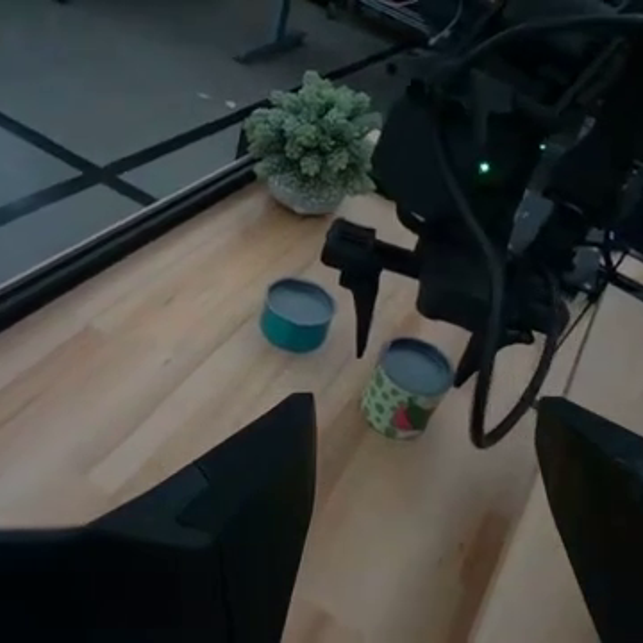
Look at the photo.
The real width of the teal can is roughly 2.4 inches.
